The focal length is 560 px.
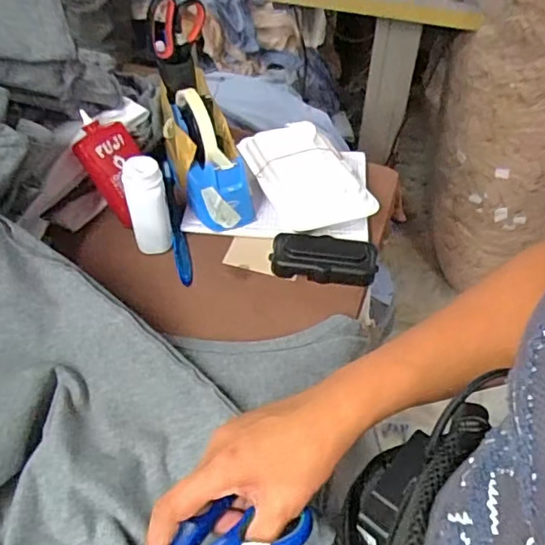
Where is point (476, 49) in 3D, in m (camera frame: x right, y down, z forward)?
(0.465, -0.508, 1.222)

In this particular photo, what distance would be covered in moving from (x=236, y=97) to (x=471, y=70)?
2.079 ft

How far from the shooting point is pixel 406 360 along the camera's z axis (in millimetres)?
361

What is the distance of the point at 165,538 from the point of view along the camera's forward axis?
336mm

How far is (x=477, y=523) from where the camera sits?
0.255 m

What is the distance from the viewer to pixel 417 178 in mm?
1928

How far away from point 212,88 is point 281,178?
39.6cm

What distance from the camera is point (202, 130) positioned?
0.590m

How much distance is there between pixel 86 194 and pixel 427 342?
15.84 inches

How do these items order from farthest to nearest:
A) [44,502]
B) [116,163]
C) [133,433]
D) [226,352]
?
1. [116,163]
2. [226,352]
3. [133,433]
4. [44,502]

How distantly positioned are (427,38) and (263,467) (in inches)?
57.35

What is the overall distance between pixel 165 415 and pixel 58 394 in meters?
0.085

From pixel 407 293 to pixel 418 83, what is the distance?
654 mm

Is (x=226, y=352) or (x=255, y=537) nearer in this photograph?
(x=255, y=537)

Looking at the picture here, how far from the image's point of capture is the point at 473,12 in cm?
120.4

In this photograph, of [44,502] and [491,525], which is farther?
[44,502]

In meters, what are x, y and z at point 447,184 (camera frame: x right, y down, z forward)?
(0.490, -0.248, 1.518)

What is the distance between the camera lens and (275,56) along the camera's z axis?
176.3 centimetres

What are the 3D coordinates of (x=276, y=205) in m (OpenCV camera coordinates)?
(0.006, -0.073, 0.604)

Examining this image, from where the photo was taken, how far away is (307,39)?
5.357ft

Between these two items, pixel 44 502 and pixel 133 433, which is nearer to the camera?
pixel 44 502

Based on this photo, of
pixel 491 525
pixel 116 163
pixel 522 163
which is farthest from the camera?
pixel 522 163

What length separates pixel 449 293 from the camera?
162.0cm
